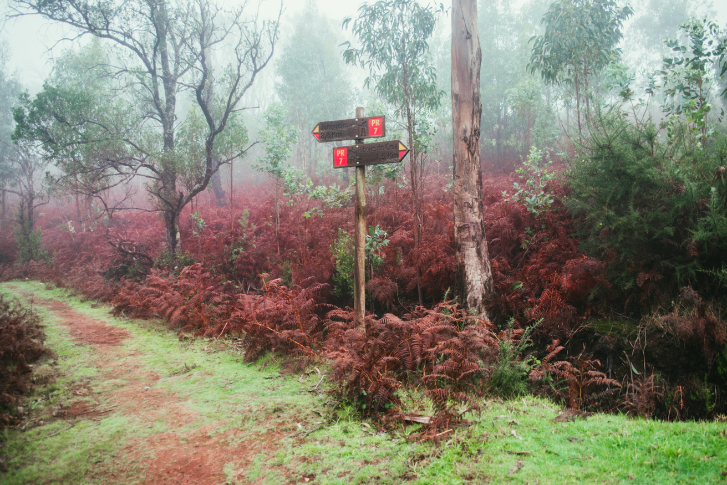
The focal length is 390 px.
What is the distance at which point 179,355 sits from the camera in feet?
21.1

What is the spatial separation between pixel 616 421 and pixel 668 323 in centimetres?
181

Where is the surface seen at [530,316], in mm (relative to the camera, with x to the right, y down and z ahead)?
(2445, 1073, 5587)

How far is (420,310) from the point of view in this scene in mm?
6536

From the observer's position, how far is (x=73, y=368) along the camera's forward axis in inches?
214

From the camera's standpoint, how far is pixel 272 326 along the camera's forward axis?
21.0ft

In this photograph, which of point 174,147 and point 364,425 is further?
point 174,147

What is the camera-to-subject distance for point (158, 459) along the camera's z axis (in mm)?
3518

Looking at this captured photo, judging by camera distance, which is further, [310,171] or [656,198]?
[310,171]

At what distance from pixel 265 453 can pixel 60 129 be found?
1168 centimetres

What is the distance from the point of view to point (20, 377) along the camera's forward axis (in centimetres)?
445

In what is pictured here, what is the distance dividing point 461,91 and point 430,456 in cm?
533

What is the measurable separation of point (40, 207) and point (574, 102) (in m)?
34.1

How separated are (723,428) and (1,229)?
25.6 m

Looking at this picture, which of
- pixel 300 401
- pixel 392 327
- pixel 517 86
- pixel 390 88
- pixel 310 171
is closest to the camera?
pixel 300 401

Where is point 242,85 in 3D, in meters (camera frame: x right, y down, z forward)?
(-4.21, -5.53, 13.68)

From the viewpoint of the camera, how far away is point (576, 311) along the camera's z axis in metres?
5.65

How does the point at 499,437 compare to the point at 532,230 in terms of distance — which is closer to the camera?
the point at 499,437

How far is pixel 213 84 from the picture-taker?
13.5 metres

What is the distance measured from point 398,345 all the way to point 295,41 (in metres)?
28.1

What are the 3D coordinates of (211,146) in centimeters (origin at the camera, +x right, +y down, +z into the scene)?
(-418, -266, 1084)

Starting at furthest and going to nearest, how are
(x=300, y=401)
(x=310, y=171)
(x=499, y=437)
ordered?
(x=310, y=171) > (x=300, y=401) > (x=499, y=437)

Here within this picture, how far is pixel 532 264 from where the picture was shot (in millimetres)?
6596
